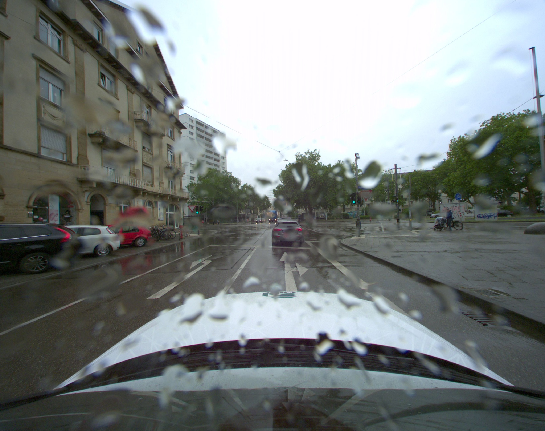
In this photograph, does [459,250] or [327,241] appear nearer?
[459,250]

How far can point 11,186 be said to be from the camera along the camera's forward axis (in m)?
10.9

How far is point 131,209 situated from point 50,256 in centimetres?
1427

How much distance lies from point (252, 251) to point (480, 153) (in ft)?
188

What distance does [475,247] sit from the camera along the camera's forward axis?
7465 millimetres

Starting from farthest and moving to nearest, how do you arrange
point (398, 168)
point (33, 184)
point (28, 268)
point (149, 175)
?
point (398, 168) > point (149, 175) > point (33, 184) > point (28, 268)

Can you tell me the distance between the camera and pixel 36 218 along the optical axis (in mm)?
12244

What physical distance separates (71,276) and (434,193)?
296 feet

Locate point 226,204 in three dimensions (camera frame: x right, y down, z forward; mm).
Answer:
(-18682, -3451, 76378)

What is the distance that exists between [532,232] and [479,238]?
3.94m

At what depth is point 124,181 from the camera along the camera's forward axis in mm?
17769

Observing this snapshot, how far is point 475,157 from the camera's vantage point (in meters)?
41.0

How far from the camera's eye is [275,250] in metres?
10.6

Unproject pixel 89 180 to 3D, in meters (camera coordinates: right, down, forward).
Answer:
(-13.34, -2.40, 14.56)

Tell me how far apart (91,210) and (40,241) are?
12302 mm

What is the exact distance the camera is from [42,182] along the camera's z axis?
1238 centimetres

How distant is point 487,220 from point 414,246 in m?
21.0

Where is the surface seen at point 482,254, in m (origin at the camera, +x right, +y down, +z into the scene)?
(6.31, 1.23, 6.24)

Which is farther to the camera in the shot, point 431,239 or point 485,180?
point 485,180

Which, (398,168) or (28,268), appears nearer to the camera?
(28,268)

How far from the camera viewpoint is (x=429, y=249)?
7616 millimetres

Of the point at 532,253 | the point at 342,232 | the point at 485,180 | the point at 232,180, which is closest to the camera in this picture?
the point at 532,253

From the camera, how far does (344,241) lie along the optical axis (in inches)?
455
